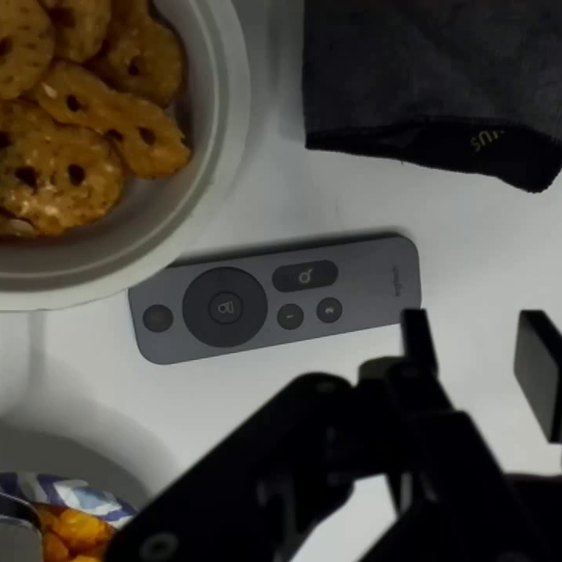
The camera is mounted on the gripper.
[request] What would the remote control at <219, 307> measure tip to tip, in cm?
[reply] 14.0 centimetres
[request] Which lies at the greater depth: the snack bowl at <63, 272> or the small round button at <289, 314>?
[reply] The small round button
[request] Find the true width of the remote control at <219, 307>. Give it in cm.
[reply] 4.5 centimetres
